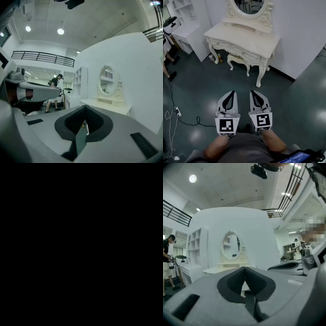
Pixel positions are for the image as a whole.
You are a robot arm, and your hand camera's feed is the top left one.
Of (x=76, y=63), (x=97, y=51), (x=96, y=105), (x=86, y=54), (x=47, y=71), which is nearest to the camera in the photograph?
(x=96, y=105)

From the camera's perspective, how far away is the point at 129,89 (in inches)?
21.73

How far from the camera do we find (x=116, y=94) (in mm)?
728

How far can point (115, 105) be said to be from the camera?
1.985 ft

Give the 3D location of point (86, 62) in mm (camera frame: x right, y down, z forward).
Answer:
(208, -813, 2006)

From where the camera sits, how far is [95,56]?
146.1 centimetres

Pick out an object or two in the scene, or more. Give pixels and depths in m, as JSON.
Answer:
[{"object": "table", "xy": [109, 105], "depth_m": 0.660}]

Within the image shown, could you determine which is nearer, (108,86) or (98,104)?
(98,104)

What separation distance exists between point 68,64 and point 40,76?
126.30 inches

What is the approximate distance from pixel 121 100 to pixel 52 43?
6.081m

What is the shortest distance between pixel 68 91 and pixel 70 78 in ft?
8.684

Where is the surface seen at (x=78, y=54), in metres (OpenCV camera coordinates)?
(-0.275, -2.023, 3.398)

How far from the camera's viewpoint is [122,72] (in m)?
0.684

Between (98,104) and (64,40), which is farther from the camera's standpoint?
(64,40)

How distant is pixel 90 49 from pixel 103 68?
132.3 centimetres

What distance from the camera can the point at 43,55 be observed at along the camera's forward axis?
316.5 cm

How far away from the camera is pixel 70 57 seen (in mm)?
4117

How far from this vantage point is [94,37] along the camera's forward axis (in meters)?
3.537
